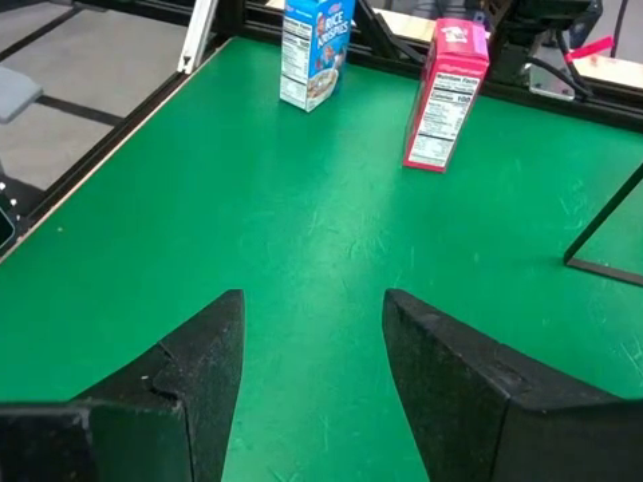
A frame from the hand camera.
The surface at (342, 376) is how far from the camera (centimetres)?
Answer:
30.5
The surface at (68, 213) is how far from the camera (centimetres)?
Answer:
37.1
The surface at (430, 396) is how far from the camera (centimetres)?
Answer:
8.4
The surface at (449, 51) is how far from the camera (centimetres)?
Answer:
36.5
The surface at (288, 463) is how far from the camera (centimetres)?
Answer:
26.6
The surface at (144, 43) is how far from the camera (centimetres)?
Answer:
211.1
